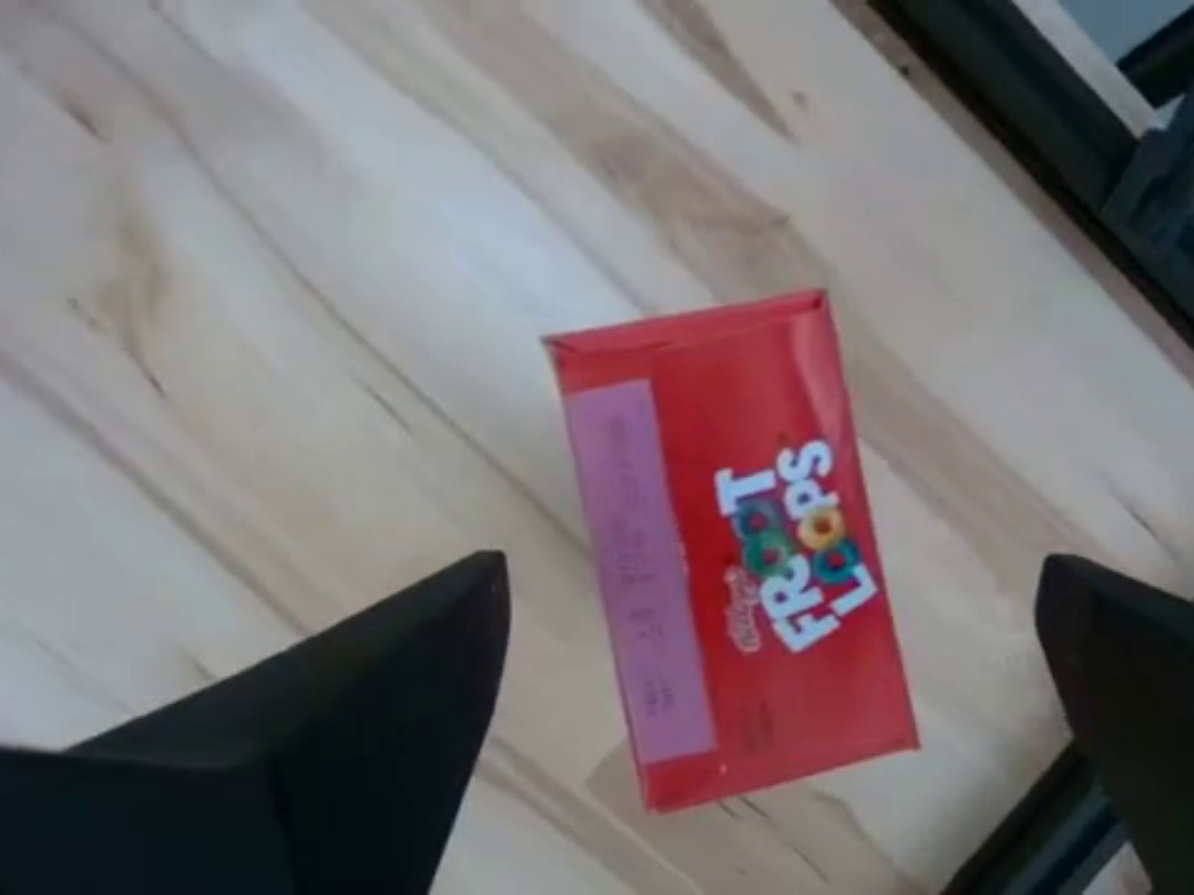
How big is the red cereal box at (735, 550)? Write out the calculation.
Actual size ~ 7.2 cm
Opposite edges: (686, 314), (783, 779)
Apparent size = sqrt((783 - 686)**2 + (779 - 314)**2) = 475 px
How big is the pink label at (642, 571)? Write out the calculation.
Actual size ~ 5.6 cm
Opposite edges: (606, 389), (679, 757)
Apparent size = sqrt((679 - 606)**2 + (757 - 389)**2) = 375 px
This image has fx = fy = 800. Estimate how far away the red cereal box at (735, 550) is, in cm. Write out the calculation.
Depth = focal length * actual size / apparent size = 800 * 7.2 / 475 = 12.1 cm
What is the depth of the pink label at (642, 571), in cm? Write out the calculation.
Depth = focal length * actual size / apparent size = 800 * 5.6 / 375 = 11.9 cm
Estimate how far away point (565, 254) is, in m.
0.24
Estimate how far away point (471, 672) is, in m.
0.09
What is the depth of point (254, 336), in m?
0.23
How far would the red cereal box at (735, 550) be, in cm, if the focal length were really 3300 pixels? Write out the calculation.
Depth = focal length * actual size / apparent size = 3300 * 7.2 / 475 = 50.0 cm
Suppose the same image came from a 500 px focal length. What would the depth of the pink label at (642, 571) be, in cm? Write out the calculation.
Depth = focal length * actual size / apparent size = 500 * 5.6 / 375 = 7.5 cm
